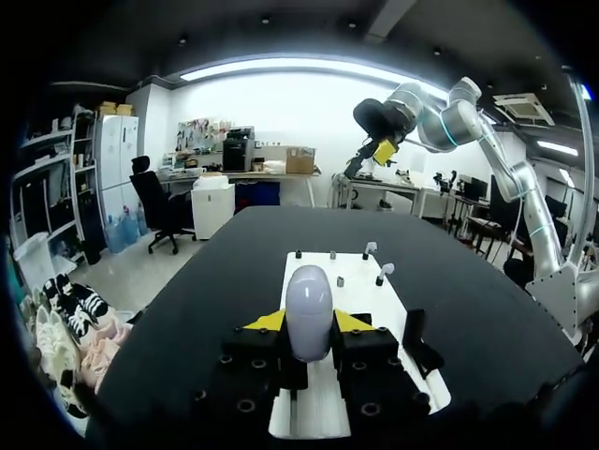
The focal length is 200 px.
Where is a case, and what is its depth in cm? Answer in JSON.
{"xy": [309, 310], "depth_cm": 8.8}
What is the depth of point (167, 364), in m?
0.126
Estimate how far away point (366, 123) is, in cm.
34.5
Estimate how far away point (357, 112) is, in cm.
33.8
